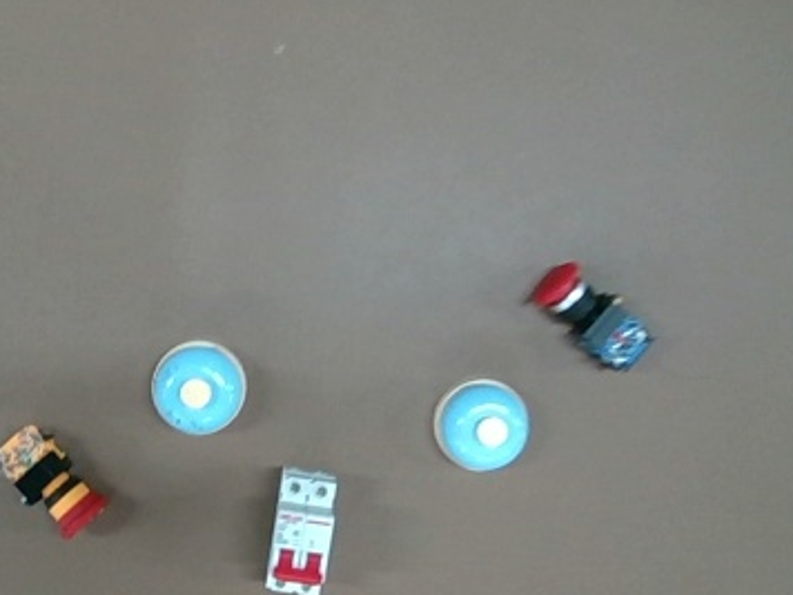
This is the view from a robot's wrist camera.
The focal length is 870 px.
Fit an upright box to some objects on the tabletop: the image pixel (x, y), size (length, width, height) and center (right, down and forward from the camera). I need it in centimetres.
blue round disc: [197, 386], [5.5, 5.5, 4.1], [-13.2, 6.0, 57.1] cm
blue round disc: [482, 424], [6.1, 5.7, 4.1], [5.7, 8.5, 59.3] cm

